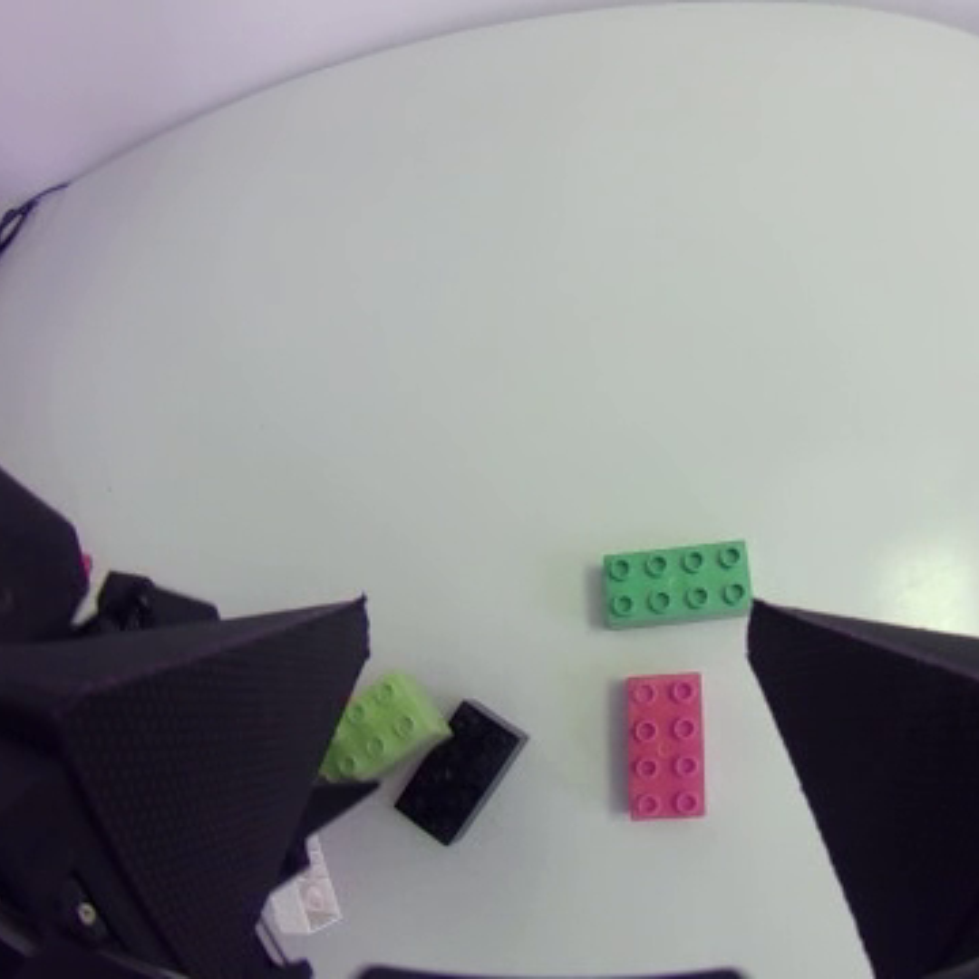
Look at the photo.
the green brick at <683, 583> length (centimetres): 6.2
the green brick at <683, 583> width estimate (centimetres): 3.2
